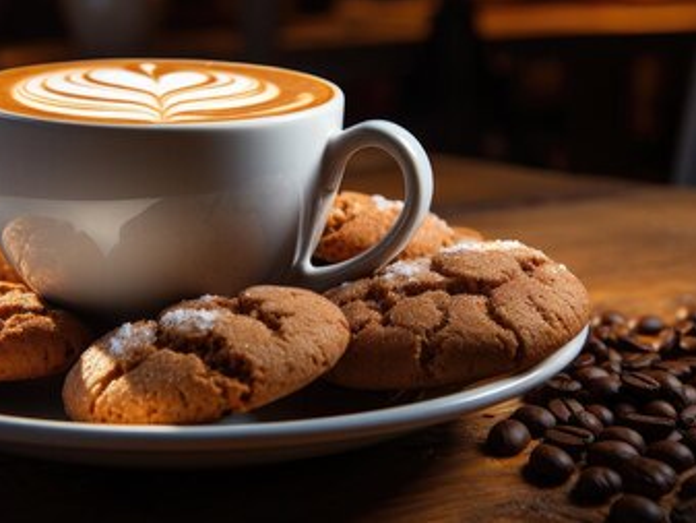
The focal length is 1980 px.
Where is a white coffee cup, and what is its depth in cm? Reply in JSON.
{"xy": [170, 176], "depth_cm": 50.7}
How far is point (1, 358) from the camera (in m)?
0.484
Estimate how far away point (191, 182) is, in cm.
51.0
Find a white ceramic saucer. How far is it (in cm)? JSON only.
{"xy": [36, 408], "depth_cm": 49.9}
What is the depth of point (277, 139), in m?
0.520
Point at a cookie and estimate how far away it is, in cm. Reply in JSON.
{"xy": [207, 358], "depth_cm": 46.4}
